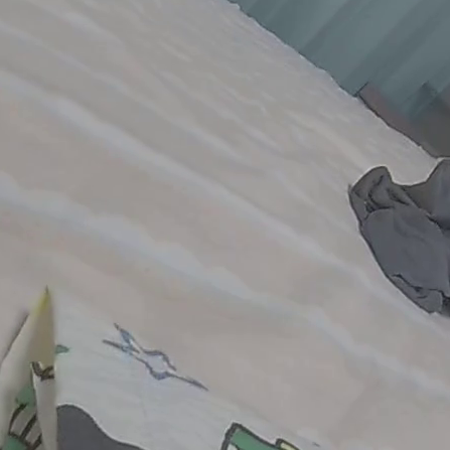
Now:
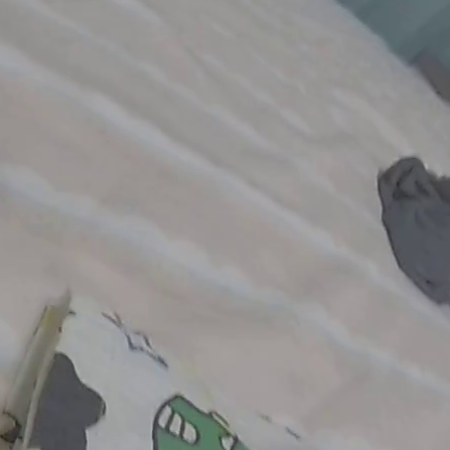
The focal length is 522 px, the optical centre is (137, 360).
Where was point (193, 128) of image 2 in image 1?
[164, 136]
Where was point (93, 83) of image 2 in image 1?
[54, 87]
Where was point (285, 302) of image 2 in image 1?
[286, 307]
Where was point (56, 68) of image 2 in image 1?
[14, 72]
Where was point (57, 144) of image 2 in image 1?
[21, 141]
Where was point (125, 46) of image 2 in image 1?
[84, 59]
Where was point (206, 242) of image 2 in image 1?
[195, 244]
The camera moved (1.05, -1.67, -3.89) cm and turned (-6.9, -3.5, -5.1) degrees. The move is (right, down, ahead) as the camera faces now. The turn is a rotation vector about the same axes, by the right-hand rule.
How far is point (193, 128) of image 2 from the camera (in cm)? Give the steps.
Same point in image 1: (164, 136)
Lens distortion: too large to triangulate
Depth ≈ 30.9 cm
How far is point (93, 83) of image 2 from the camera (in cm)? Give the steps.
Same point in image 1: (54, 87)
Lens distortion: too large to triangulate
Depth ≈ 26.9 cm
